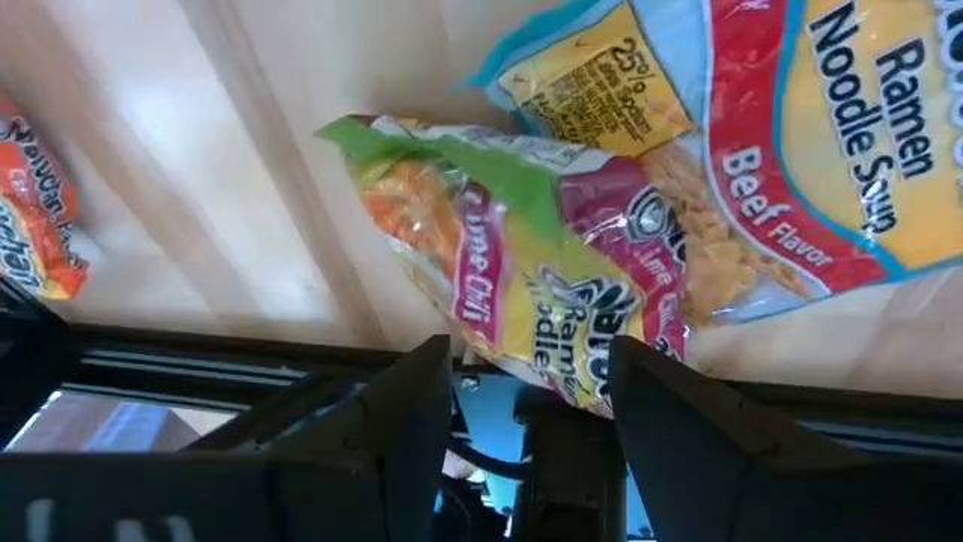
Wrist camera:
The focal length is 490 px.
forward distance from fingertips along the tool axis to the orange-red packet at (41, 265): 11.6 centimeters
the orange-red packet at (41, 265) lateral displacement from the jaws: 22.0 centimeters to the left
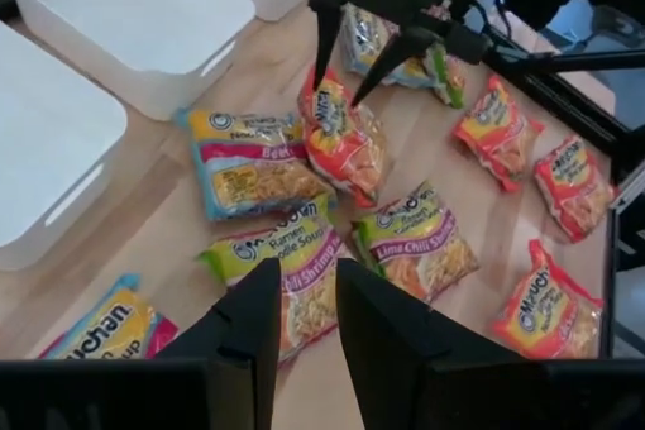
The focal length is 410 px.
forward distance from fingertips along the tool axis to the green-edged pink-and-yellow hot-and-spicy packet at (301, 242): 21.4 centimeters
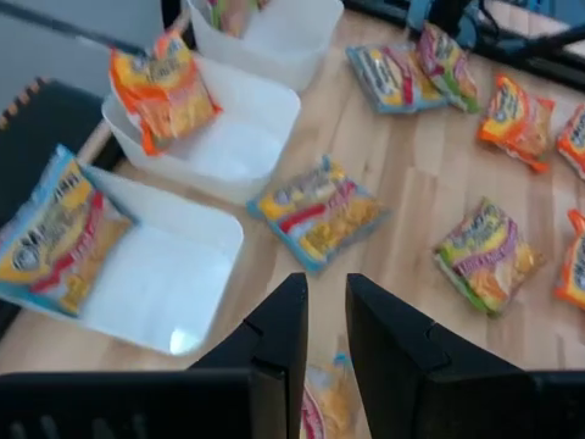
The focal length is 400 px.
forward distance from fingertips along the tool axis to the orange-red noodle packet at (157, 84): 37.1 centimeters
